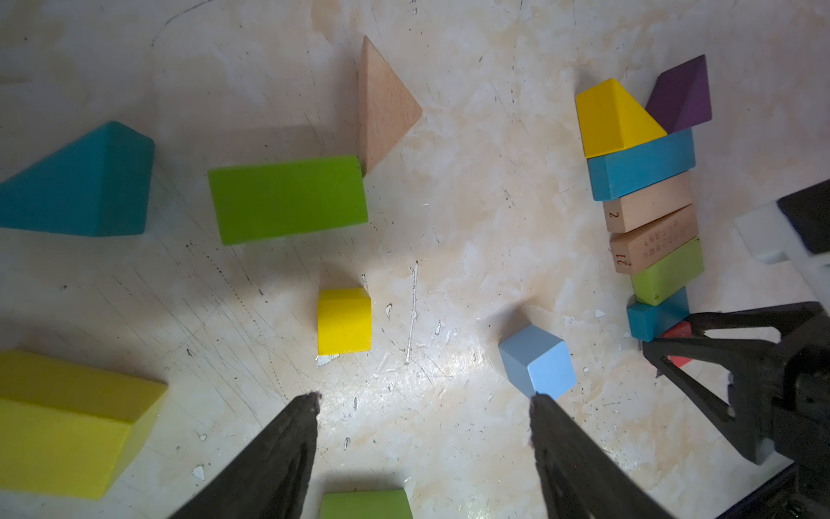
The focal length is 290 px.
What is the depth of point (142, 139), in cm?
12.1
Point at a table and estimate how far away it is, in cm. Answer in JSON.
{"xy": [448, 360], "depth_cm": 18.4}
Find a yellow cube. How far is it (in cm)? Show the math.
Pixel: (344, 321)
Endpoints: (317, 322), (371, 321)
Span in the image = √((371 - 317)² + (322 - 321)²) = 54 px
Physical span ≈ 2.5 cm
Depth = focal length × physical span / span in the image = 290 × 2.5 / 54 = 13.4 cm
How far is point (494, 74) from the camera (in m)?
0.18
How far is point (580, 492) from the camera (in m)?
0.07
